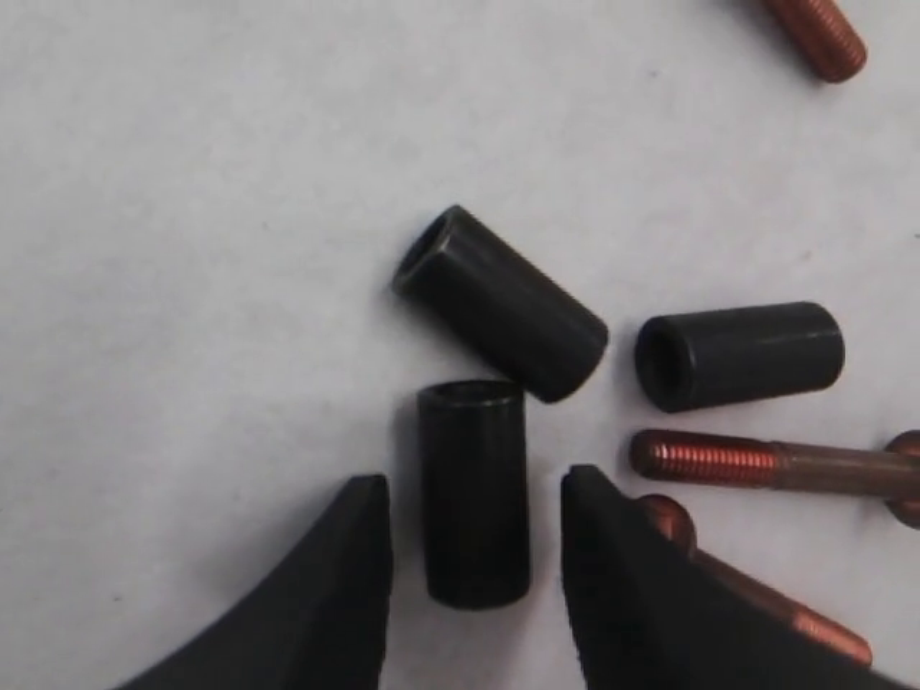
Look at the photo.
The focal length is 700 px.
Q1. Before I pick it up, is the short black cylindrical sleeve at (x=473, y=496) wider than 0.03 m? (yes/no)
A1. no

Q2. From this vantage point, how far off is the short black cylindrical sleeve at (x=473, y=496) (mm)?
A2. 108 mm

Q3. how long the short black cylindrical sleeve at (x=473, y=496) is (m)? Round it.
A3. 0.04 m

